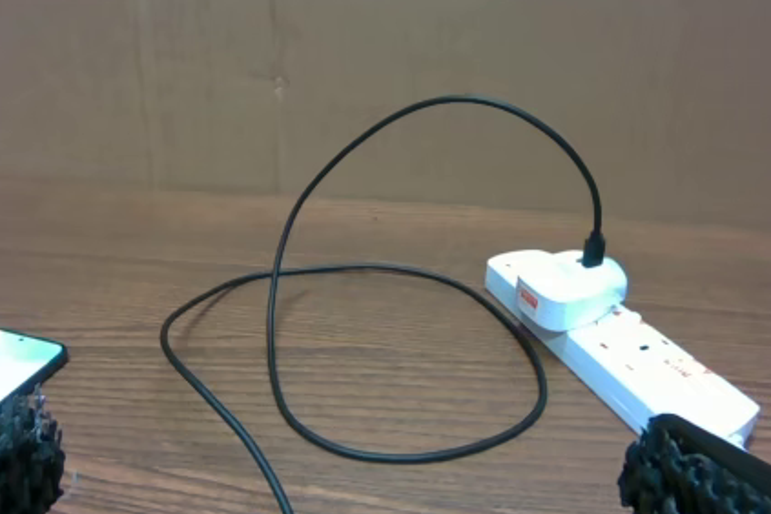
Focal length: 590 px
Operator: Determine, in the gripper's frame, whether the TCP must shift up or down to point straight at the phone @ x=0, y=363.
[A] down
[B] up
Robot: [A] down
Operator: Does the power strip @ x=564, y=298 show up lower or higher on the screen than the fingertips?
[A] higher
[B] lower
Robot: [A] higher
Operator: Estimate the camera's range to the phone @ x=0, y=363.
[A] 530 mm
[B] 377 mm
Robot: [B] 377 mm
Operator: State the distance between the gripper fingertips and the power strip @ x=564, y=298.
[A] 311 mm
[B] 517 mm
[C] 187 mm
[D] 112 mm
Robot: [A] 311 mm
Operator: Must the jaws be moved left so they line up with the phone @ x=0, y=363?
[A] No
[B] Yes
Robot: [B] Yes
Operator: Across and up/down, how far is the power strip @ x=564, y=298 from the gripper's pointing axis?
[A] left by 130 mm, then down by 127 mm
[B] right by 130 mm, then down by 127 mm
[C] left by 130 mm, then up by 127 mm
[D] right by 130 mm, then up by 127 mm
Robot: [B] right by 130 mm, then down by 127 mm
